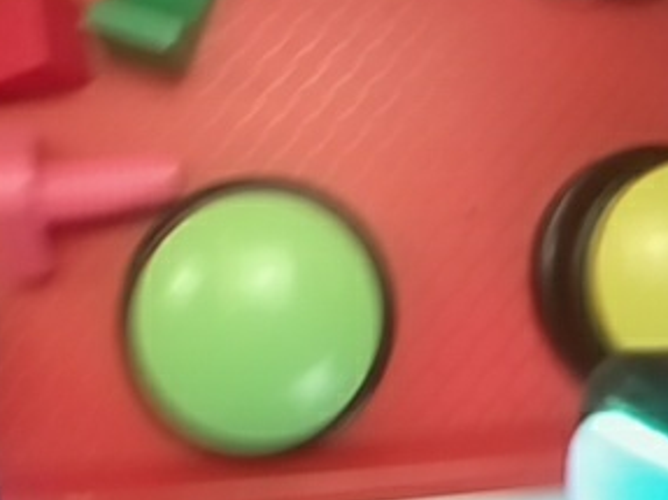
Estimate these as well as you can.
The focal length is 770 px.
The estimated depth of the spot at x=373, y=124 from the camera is 26.3 centimeters.
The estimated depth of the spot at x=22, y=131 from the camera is 25.2 centimeters.
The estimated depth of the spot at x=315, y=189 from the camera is 25.8 centimeters.
